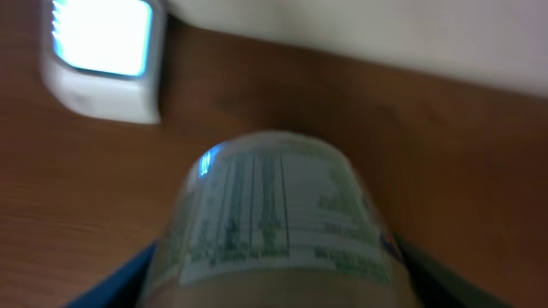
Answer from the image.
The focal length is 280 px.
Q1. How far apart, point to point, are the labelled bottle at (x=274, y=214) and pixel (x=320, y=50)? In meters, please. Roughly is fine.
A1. Around 0.38 meters.

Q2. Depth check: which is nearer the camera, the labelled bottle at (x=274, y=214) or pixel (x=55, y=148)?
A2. The labelled bottle at (x=274, y=214), it seems.

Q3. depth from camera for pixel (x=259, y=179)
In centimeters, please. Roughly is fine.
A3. Estimated at 8 centimeters.

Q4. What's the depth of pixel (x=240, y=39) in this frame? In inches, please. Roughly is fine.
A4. Around 15 inches.

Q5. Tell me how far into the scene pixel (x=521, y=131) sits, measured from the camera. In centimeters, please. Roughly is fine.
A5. Roughly 44 centimeters.

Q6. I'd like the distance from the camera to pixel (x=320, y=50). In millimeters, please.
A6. I'd estimate 400 millimeters.

